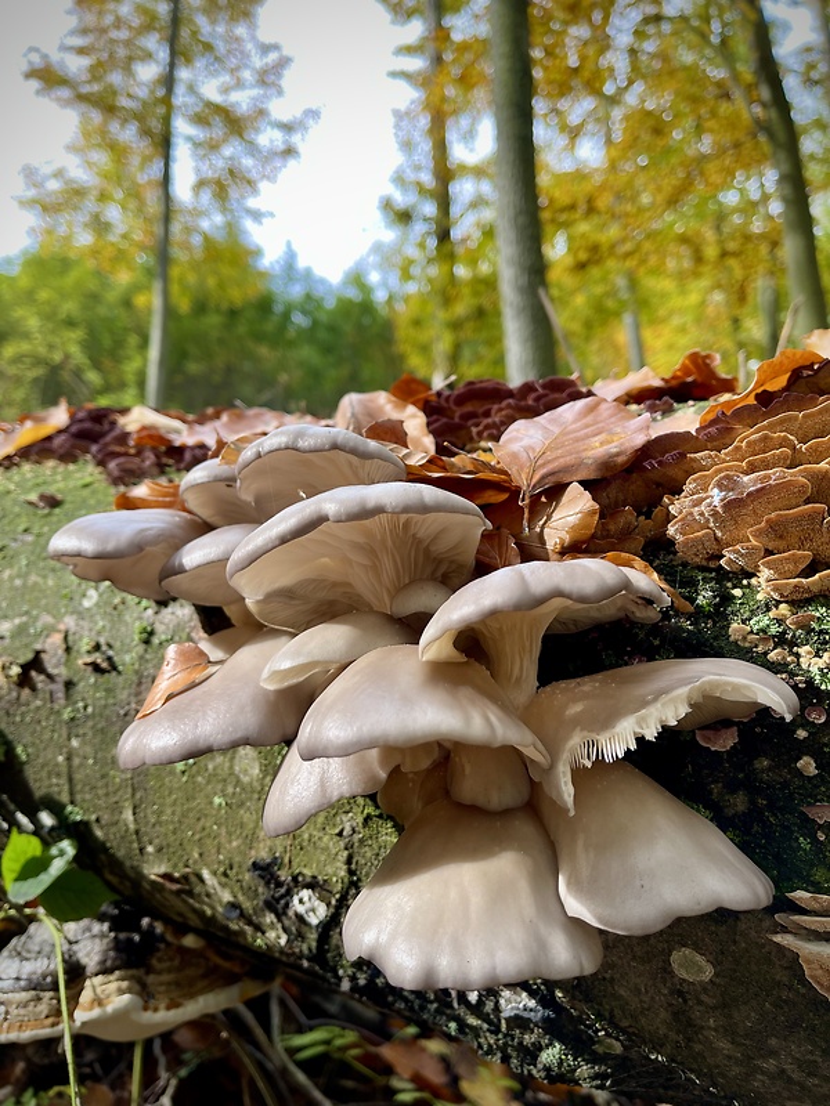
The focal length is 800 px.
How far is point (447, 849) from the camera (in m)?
0.233
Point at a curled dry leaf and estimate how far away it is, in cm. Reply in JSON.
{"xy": [572, 444], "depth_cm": 28.9}
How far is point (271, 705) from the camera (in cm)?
25.5
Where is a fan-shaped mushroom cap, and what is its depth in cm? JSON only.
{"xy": [643, 709], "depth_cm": 21.0}
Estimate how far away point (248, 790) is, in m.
0.318
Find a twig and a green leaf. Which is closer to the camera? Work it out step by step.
Twig: pixel (559, 331), depth ~ 52.0 cm
Green leaf: pixel (75, 896), depth ~ 32.5 cm
Depths: 32.5 < 52.0
Closer to the camera: green leaf
